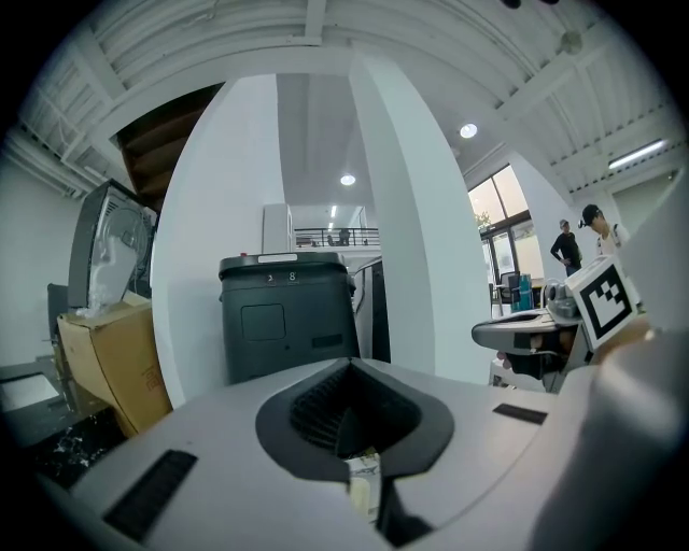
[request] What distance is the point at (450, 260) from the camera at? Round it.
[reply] 33 cm
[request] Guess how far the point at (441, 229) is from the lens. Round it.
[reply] 34 cm
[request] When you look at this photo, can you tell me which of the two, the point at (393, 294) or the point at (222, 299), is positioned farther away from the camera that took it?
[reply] the point at (222, 299)
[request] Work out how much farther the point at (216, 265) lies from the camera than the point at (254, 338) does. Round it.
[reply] 22 cm
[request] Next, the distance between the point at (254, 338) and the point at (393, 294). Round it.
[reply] 50 cm
